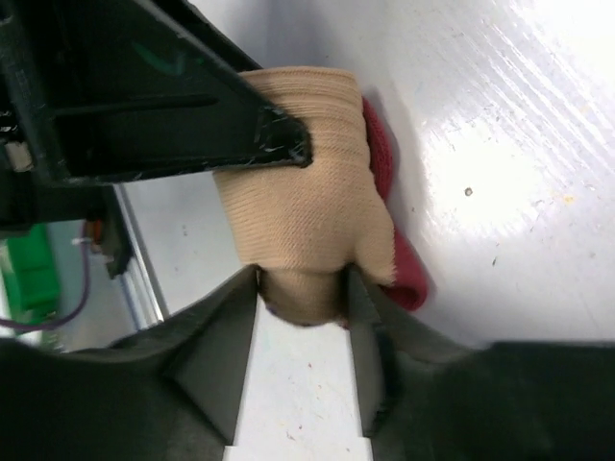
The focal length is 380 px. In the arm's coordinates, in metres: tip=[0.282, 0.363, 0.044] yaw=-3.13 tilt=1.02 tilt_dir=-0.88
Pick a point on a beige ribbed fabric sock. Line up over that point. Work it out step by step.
Beige ribbed fabric sock: pixel (312, 220)
Spot straight below the gripper: (301, 275)
Offset right in the image: about 0.014 m
Offset up in the image: about 0.024 m
Image right, in the arm's axes = (cos(yaw), sin(yaw)) = (cos(-3.13), sin(-3.13)) = (-1.000, -0.012)
Image up, in the arm's axes = (-sin(yaw), cos(yaw)) = (0.012, -1.000)
Move = offset right * image right + offset up * image up = 0.014 * (-1.000, -0.012) + 0.024 * (0.012, -1.000) = (-0.014, -0.024) m
Goal = tip + move = (0.282, 0.363) + (-0.014, -0.024) = (0.268, 0.339) m
Distance to move = sqrt((-0.014)^2 + (-0.024)^2) = 0.028 m
Already lined up (within 0.02 m)? 0.028 >= 0.02, so no
